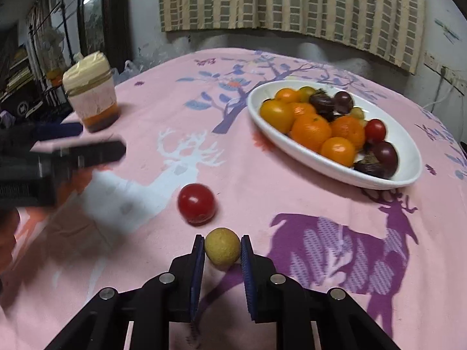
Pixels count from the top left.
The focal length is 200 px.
Considering only the cream lid and the small yellow fruit near column 222, row 242, is the cream lid in the foreground or the background?
(a) the foreground
(b) the background

b

Which side of the cream lid needs a block so the small yellow fruit near column 222, row 242 can't slide sideways into it, right or left, from the camera's view?
(a) left
(b) right

b

Turn the picture upside down. Is the cream lid now to the left or right of the small yellow fruit near column 222, row 242?
(a) left
(b) right

b

If the goal is to get the white plate near column 357, row 180 nearer the photo's vertical midline, should I tap its right or left side?
(a) left
(b) right

b

